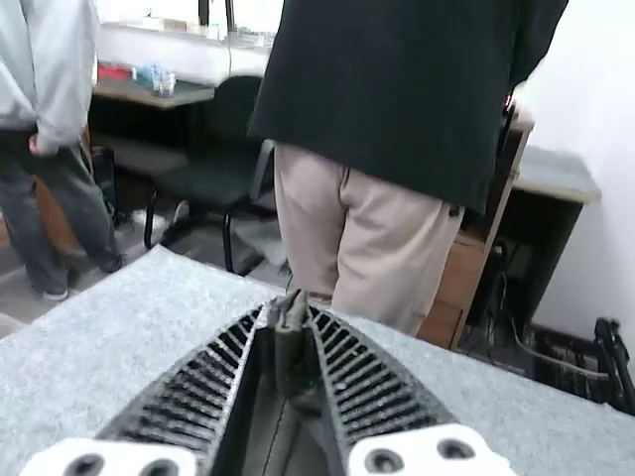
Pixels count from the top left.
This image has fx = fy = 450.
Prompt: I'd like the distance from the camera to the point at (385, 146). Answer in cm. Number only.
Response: 64.0

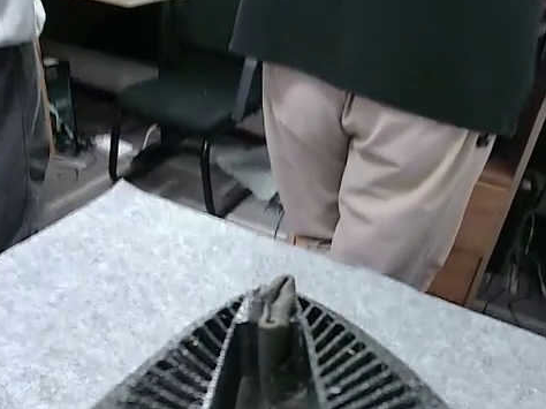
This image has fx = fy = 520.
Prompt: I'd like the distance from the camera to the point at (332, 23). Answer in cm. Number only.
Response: 60.9

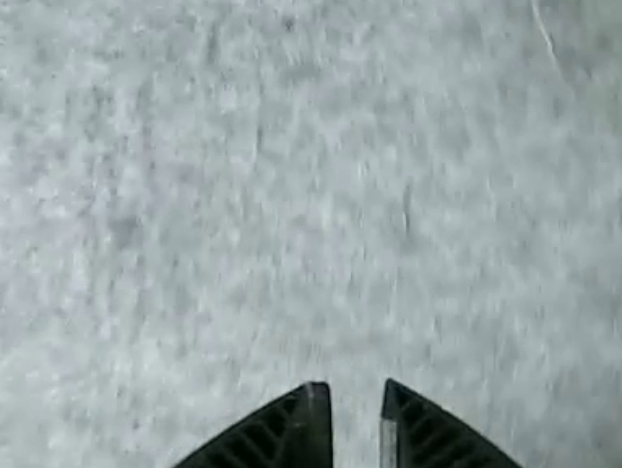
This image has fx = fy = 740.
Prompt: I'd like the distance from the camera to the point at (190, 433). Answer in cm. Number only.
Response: 24.7

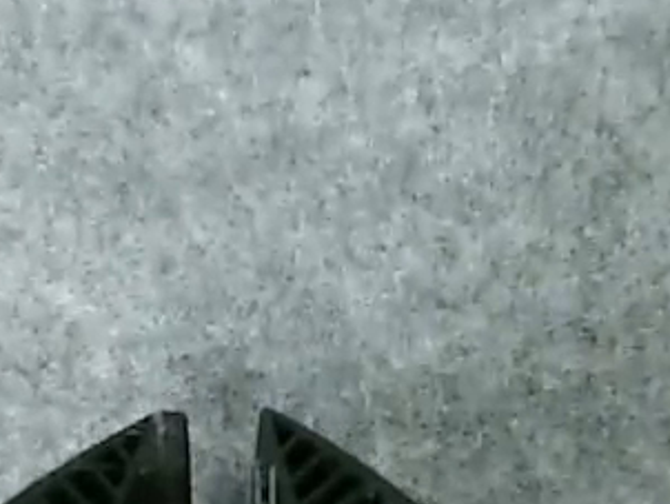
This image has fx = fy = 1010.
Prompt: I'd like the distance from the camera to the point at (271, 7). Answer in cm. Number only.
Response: 13.4

